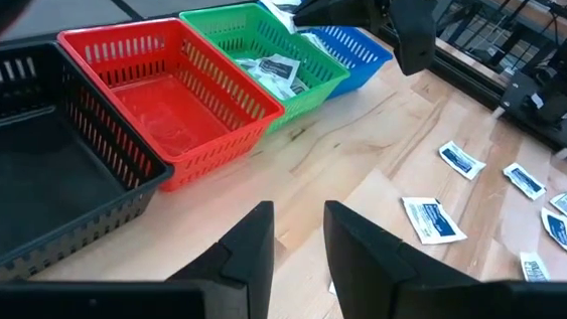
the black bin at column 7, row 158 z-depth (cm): 21.8
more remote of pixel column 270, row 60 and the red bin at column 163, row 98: pixel column 270, row 60
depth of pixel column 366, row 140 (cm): 37.4
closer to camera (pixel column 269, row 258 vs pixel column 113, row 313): pixel column 113, row 313
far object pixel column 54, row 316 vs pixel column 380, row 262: pixel column 380, row 262
